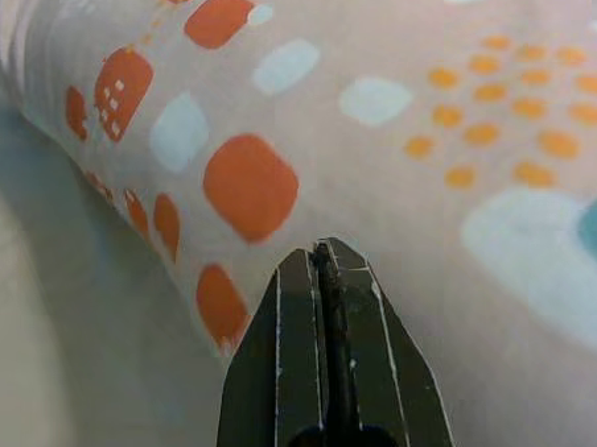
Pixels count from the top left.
camera-to-point (411, 29) distance:
144 mm
distant one of point (221, 23), point (309, 124):
Point (221, 23)
point (528, 66) distance from viewpoint:
130 mm
est. distance point (309, 124) to point (539, 37):
63 mm
point (539, 37) depth from viewpoint:
138 mm
3D distance between point (221, 23) and point (404, 111):
75 mm
depth reading for point (370, 170):
123 mm
